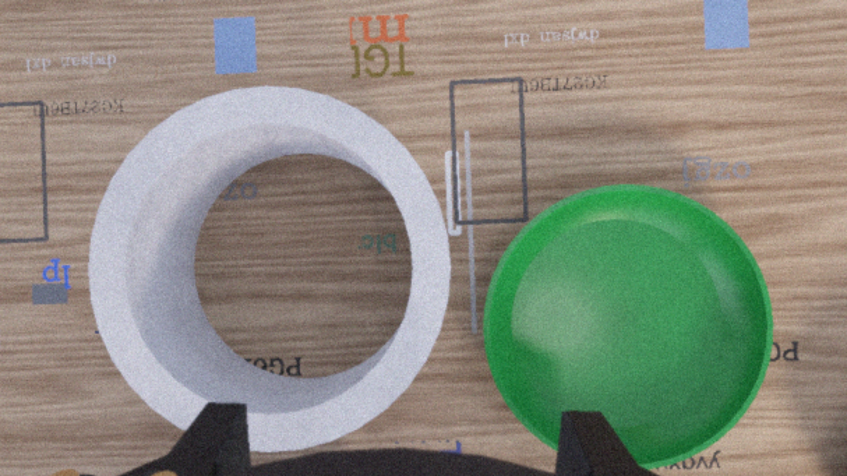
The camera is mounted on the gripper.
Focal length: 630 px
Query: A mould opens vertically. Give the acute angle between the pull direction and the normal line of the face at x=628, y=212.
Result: 40 deg
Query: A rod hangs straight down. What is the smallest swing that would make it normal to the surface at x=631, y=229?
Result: 0 deg
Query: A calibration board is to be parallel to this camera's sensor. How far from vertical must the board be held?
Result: 88 deg
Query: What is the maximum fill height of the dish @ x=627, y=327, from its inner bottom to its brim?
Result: 0.01 metres
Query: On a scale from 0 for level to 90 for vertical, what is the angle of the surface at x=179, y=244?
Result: 90 deg
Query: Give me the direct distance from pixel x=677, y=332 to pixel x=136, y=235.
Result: 0.17 metres
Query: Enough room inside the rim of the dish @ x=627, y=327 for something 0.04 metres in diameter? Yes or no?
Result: yes
